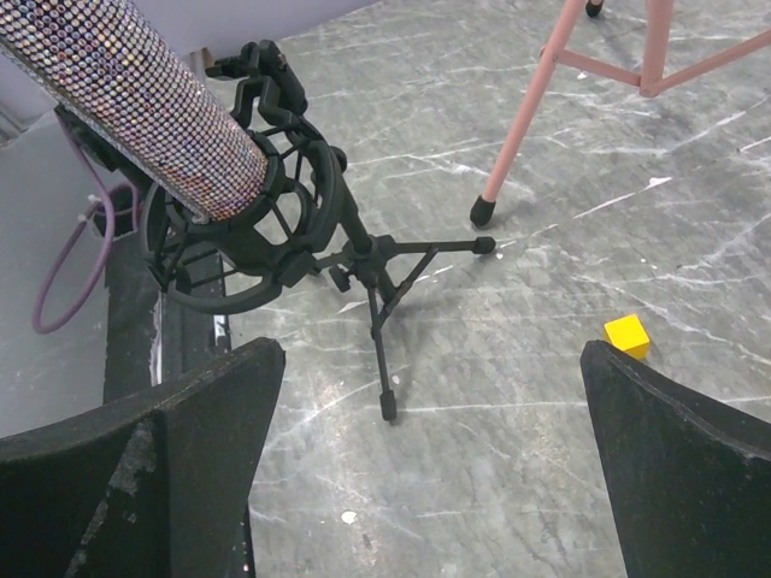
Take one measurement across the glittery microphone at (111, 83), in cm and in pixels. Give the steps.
Physical size ≈ 3.7 cm
Edge pixels: (82, 118), (155, 33)
Size in pixels = √((155 - 82)² + (118 - 33)²) = 112 px
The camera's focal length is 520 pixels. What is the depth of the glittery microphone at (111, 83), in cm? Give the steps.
Distance = focal length × physical size / size in pixels = 520 × 3.7 / 112 = 17.2 cm
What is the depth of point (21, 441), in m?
0.078
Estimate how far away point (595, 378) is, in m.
0.137
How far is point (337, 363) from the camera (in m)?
0.440
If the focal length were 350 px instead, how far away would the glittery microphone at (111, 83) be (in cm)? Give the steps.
Distance = focal length × physical size / size in pixels = 350 × 3.7 / 112 = 11.6 cm
